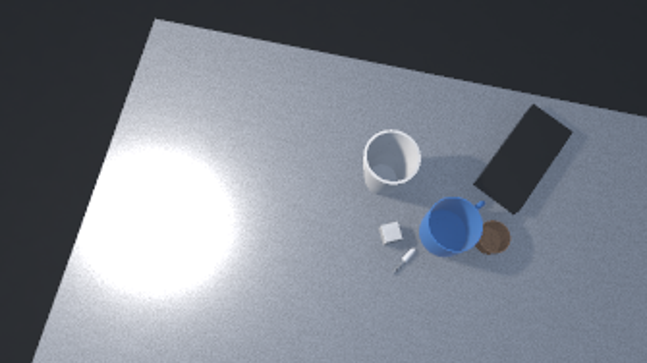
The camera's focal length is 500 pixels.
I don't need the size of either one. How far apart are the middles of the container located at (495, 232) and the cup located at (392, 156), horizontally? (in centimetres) 22.7
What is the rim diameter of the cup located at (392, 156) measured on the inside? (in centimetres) 8.6
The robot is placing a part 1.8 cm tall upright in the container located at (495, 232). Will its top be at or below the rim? yep
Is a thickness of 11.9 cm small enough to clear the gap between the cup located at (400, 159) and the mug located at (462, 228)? nope
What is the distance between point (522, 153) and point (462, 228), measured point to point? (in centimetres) 18.8
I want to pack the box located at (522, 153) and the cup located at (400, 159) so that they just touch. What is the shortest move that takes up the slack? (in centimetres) 13.8
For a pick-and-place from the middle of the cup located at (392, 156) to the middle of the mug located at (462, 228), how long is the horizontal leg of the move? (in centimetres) 15.2
